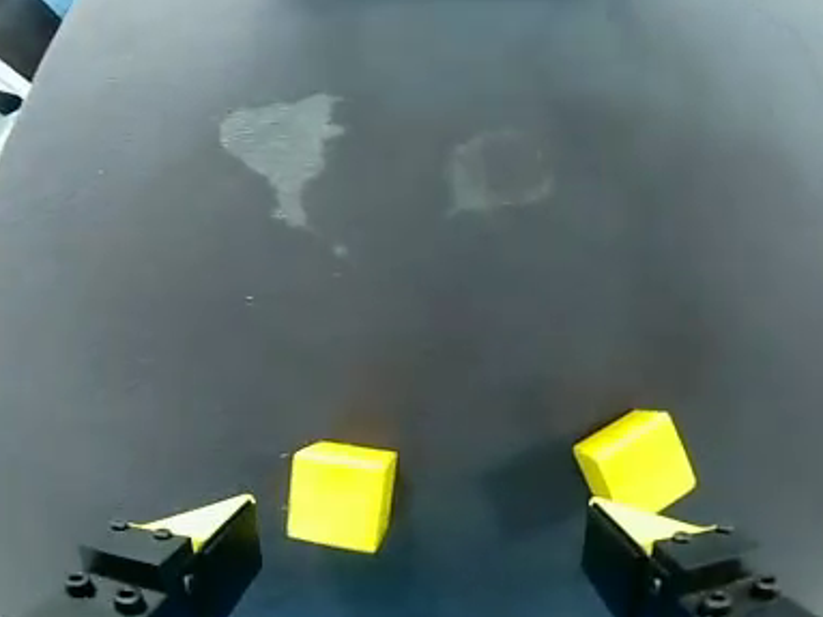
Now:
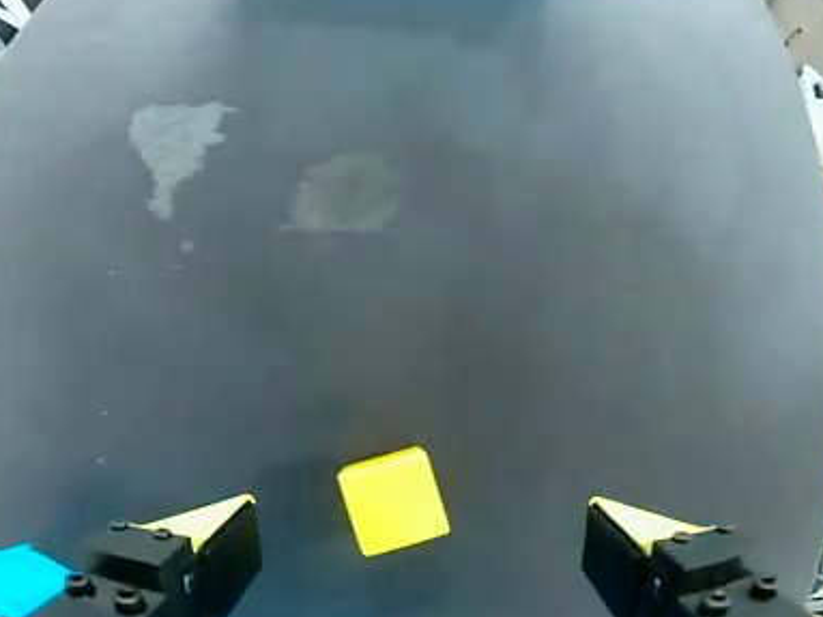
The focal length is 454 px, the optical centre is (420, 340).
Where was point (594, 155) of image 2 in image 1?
[705, 98]
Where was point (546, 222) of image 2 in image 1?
[689, 169]
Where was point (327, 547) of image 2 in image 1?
[564, 531]
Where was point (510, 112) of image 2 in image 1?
[623, 65]
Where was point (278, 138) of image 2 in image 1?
[407, 121]
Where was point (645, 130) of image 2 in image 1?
[735, 66]
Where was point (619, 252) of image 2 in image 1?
[752, 188]
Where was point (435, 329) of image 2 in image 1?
[626, 290]
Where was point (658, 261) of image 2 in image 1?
[782, 191]
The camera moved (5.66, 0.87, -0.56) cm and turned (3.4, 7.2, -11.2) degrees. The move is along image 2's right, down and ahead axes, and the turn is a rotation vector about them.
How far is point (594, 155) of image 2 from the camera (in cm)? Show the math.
Match in image 1: (705, 98)
Lens distortion: too large to triangulate
Depth by eye ≈ 20.7 cm
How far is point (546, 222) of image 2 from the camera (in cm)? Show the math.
Match in image 1: (689, 169)
Lens distortion: too large to triangulate
Depth by eye ≈ 19.7 cm
